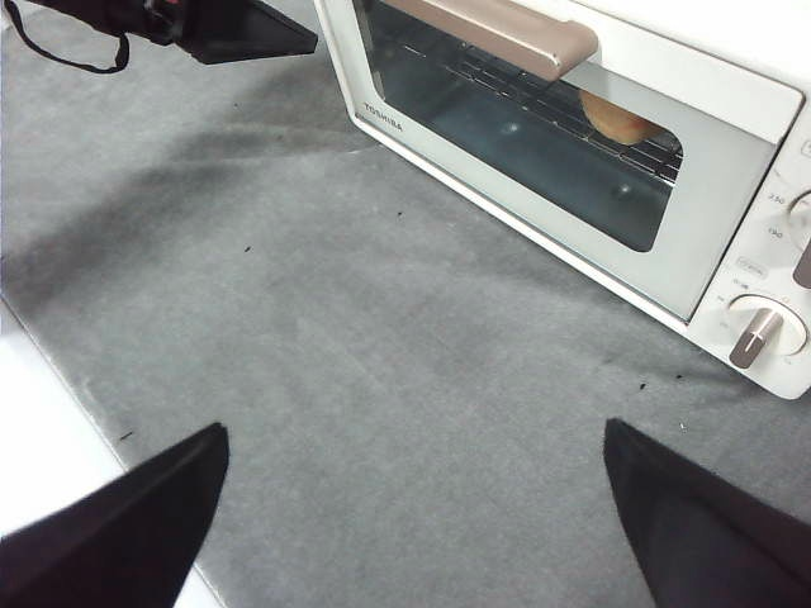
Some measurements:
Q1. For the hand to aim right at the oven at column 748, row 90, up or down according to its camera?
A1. up

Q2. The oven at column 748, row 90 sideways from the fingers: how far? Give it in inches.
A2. 4.7in right

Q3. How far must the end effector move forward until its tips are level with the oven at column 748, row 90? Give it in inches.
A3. roughly 4.5in

